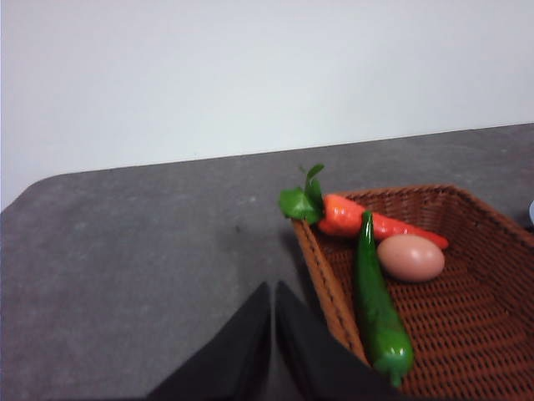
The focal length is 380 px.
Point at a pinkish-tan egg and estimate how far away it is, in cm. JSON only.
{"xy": [409, 256], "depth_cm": 34.4}
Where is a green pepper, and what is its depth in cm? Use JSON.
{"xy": [386, 342], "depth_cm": 26.2}
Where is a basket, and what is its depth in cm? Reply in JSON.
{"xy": [468, 319], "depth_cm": 32.1}
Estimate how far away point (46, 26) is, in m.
0.590
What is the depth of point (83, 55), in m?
0.619
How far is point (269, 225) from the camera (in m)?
0.499
